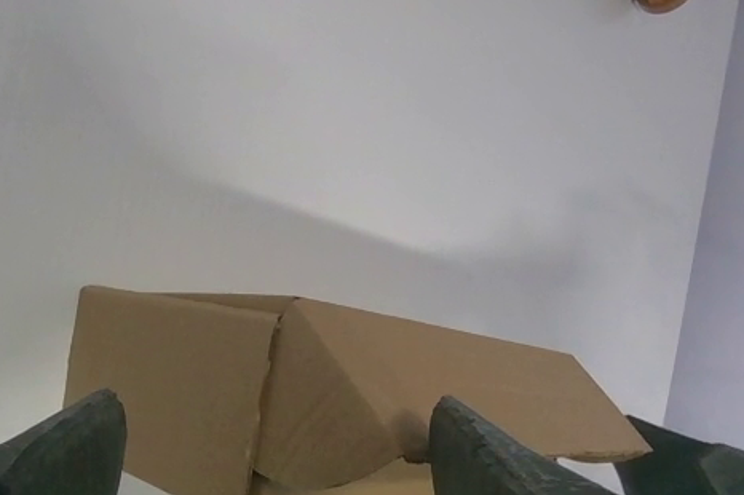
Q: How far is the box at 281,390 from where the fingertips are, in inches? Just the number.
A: 0.3
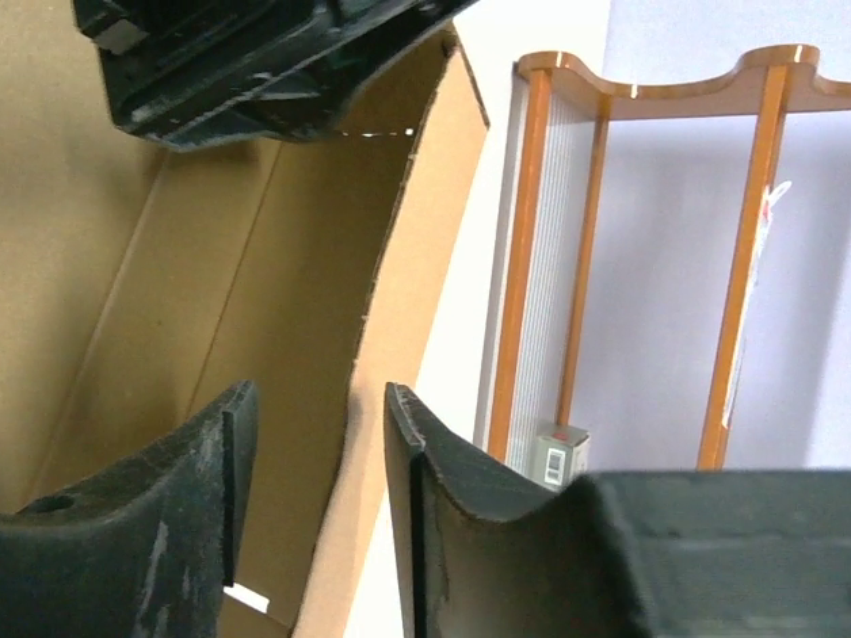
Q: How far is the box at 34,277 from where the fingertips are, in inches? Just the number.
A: 3.9
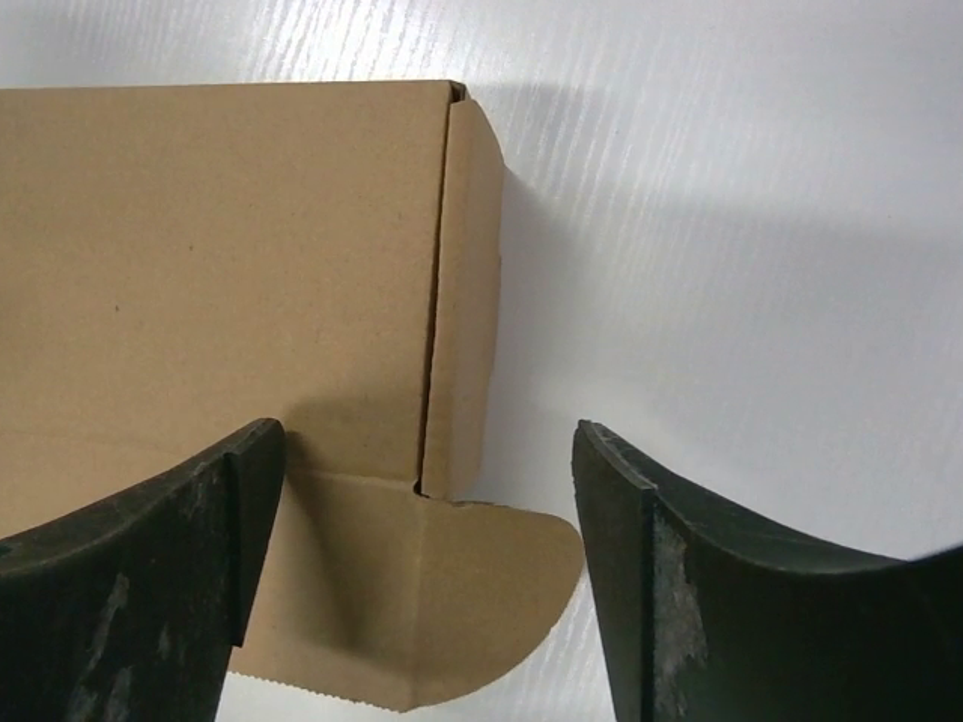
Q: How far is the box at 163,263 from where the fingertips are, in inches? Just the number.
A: 3.0
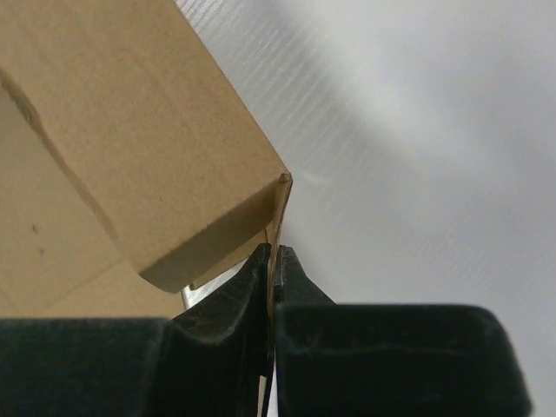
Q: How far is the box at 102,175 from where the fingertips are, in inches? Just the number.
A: 2.7
